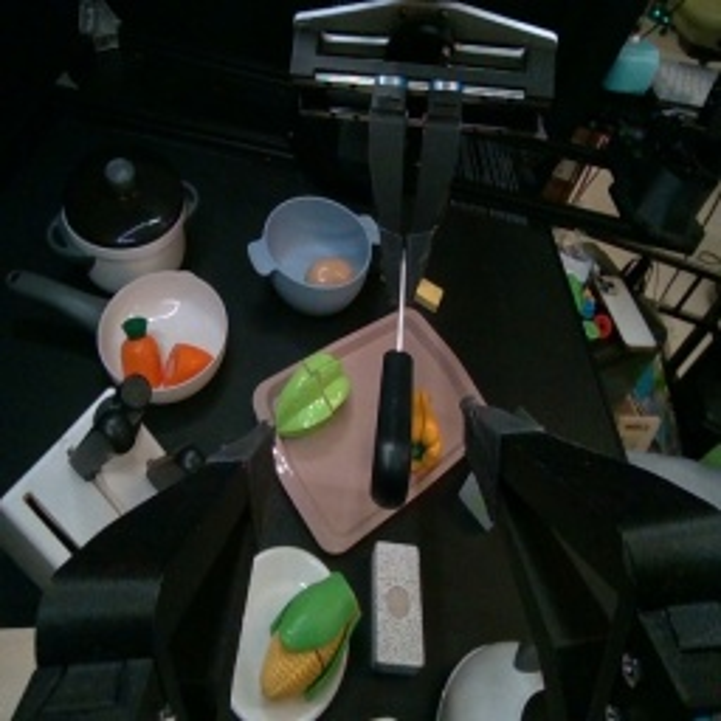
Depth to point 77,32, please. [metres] approx. 0.607 metres
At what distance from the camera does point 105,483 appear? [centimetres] approx. 23.8 centimetres
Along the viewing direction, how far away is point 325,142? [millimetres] approx. 616 millimetres
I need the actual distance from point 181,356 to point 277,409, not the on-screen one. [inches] approx. 3.7 inches
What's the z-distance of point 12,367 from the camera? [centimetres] approx. 38.3 centimetres
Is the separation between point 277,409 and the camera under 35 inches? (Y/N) Y
